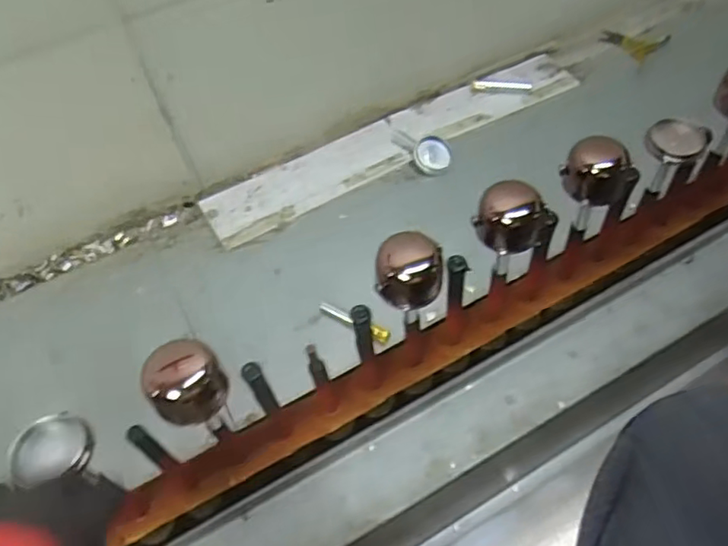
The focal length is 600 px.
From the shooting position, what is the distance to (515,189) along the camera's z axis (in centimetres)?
51.6

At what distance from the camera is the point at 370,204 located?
79.1cm

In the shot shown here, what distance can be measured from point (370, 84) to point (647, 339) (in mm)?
503

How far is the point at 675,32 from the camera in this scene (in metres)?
0.941

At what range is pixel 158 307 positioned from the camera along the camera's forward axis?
0.732m

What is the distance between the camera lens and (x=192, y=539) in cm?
58.0

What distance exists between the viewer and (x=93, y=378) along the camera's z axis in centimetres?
68.3

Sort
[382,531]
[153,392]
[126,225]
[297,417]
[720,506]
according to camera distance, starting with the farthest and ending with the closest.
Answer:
[126,225] > [382,531] > [297,417] > [153,392] > [720,506]

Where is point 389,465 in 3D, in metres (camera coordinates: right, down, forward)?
(0.026, 0.191, 0.598)

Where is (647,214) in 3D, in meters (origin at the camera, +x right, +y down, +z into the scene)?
(0.321, -0.066, 0.662)

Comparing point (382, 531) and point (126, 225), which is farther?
point (126, 225)

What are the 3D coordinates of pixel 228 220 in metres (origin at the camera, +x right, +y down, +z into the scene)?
(-0.176, -0.069, 0.808)

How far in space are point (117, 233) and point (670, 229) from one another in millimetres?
694

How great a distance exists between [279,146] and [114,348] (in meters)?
0.342

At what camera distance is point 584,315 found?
0.685 m

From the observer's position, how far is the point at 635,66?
915 millimetres

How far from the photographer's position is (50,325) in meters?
0.735

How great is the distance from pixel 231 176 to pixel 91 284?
224 millimetres

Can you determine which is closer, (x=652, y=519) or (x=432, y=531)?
(x=652, y=519)

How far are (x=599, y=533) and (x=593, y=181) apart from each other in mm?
301

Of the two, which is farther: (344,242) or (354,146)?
(354,146)

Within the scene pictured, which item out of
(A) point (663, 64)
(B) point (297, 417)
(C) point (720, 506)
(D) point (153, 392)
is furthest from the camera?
(A) point (663, 64)

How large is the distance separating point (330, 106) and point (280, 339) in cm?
34.6
